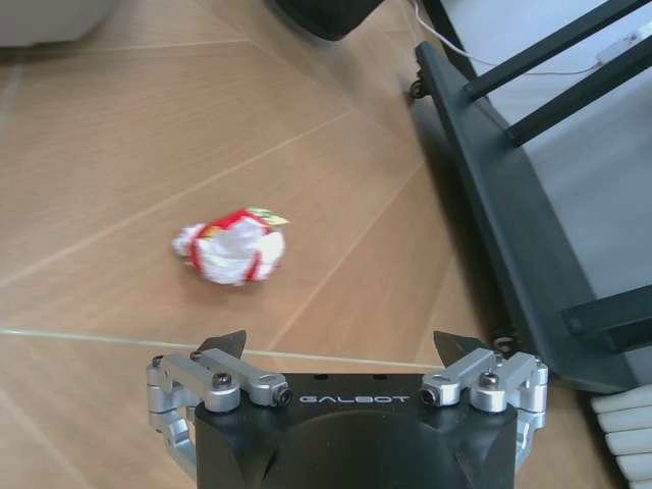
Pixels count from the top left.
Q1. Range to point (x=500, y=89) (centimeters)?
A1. 117.7 cm

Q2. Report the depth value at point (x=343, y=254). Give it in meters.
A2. 0.451 m

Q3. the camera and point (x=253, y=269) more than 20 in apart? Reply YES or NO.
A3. NO

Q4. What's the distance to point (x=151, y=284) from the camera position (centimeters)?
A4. 28.1 cm

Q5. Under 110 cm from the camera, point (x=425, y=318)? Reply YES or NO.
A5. YES

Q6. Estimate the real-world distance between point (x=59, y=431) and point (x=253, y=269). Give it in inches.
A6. 6.0 in

